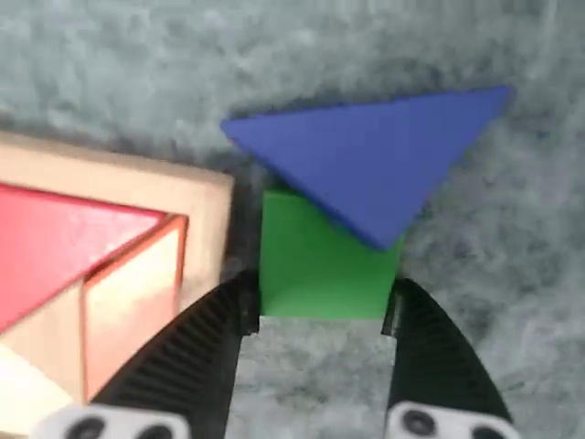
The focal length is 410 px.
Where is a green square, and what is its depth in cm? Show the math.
Location: (321, 265)
Edge pixels: (260, 252), (397, 258)
Size in pixels = sqrt((397 - 260)^2 + (258 - 252)^2) = 137 px
Real size: about 3.5 cm
Distance = focal length * real size / size in pixels = 410 * 3.5 / 137 = 10.5 cm
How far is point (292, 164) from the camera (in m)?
0.10
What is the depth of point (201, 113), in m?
0.10
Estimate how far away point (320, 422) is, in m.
0.14
